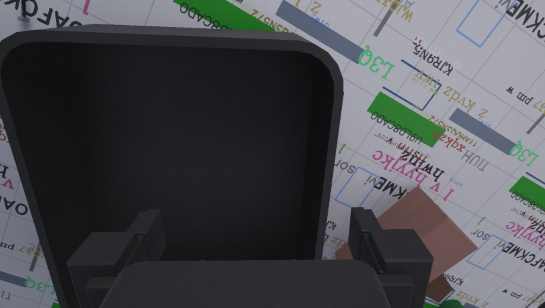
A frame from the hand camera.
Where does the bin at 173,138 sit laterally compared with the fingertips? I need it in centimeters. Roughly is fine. Left: 8 cm.
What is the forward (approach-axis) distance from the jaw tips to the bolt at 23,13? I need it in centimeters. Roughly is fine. 11 cm.
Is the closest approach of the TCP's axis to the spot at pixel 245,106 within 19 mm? No.
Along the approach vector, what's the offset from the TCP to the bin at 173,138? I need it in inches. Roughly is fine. 5 in.
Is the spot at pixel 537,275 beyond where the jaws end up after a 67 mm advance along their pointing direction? Yes.
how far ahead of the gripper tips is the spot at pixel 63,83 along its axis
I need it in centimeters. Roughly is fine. 11 cm.
